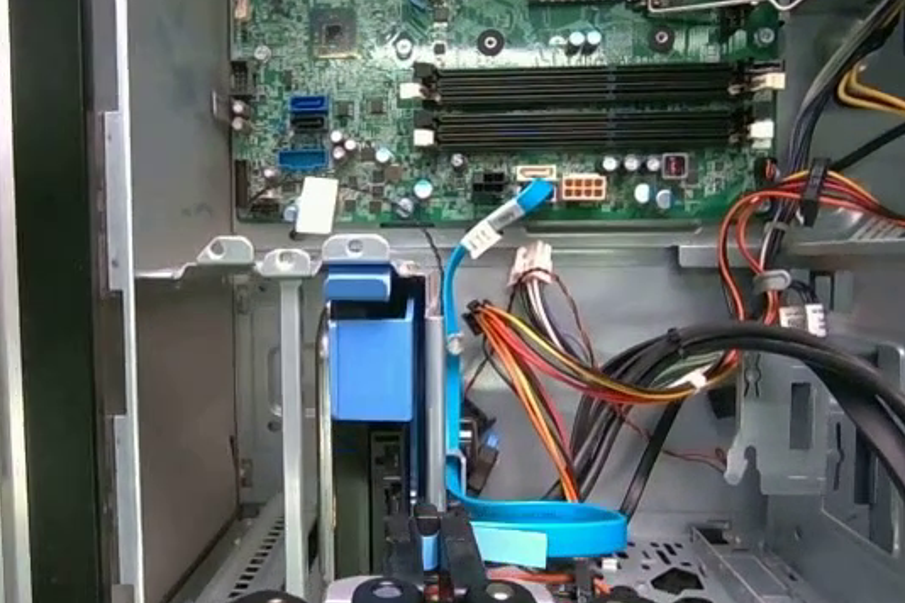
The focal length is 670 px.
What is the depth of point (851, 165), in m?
0.298
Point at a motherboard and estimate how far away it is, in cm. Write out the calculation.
Pixel: (453, 41)
Endpoints: (233, 52), (778, 52)
Size in pixels = 778 − 233 = 545 px
Real size ≈ 24.6 cm
Distance from the camera = focal length × real size ÷ size in pixels = 670 × 24.6 ÷ 545 = 30.2 cm
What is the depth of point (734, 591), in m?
0.260
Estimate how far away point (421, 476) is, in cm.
18.6
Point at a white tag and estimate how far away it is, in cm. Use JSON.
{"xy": [317, 202], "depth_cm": 25.8}
